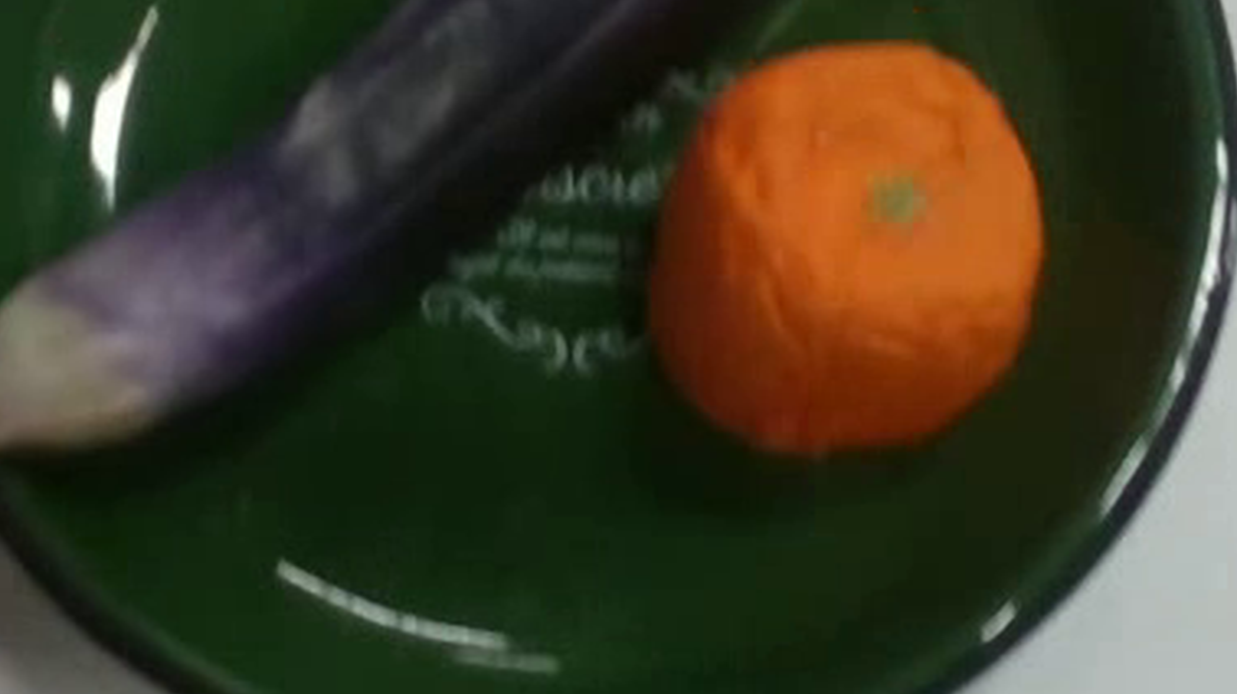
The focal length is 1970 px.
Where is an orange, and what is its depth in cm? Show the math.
Pixel: (855, 227)
Opposite edges: (849, 47), (849, 446)
Size in the image = 446 - 47 = 399 px
Actual size ~ 6.3 cm
Depth = focal length * actual size / size in the image = 1970 * 6.3 / 399 = 31.1 cm
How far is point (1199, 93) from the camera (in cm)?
32.6
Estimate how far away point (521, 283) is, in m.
0.345
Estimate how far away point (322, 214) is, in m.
0.311
